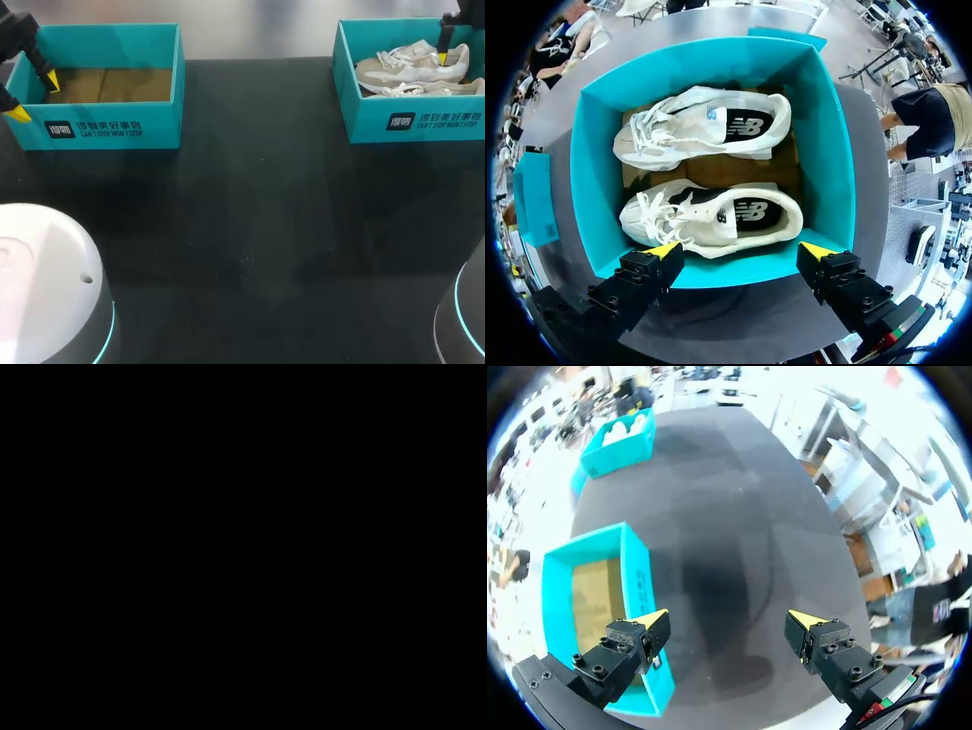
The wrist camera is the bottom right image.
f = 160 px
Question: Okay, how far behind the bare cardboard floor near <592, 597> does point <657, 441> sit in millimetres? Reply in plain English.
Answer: About 283mm further away.

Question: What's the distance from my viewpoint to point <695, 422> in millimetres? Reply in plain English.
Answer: Looks like 695mm.

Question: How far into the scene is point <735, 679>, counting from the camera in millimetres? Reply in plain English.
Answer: I'd say 294mm.

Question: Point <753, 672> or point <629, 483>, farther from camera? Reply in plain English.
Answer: It's point <629, 483>.

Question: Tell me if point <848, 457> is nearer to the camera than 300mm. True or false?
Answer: False.

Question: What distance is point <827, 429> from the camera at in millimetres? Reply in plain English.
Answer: Its depth is about 1392mm.

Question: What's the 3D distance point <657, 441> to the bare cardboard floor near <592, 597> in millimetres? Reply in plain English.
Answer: Estimated: 704mm.

